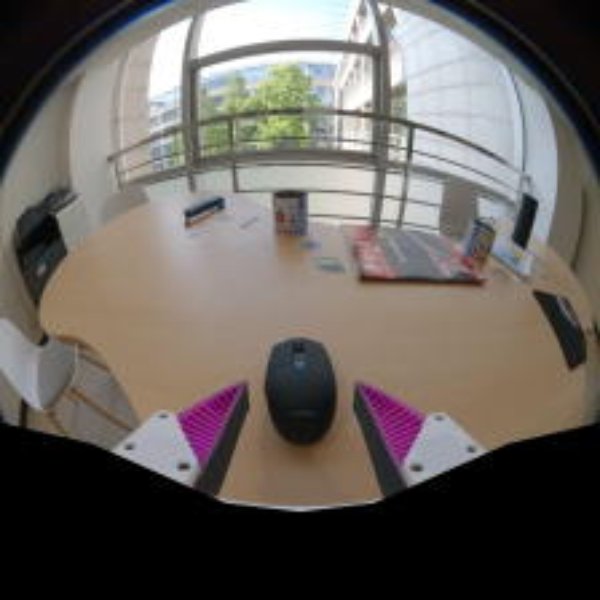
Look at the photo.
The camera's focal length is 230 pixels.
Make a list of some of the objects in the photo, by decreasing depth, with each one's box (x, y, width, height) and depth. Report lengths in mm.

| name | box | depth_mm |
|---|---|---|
| white chair | [439, 177, 40, 67] | 1135 |
| white chair | [99, 188, 48, 37] | 1022 |
| black stapler | [185, 196, 40, 29] | 608 |
| printed tin can | [273, 190, 35, 46] | 431 |
| red and black magazine | [340, 225, 145, 59] | 410 |
| printed tin can | [463, 220, 33, 48] | 393 |
| small paper card | [313, 257, 33, 16] | 388 |
| black computer mouse | [265, 338, 73, 107] | 182 |

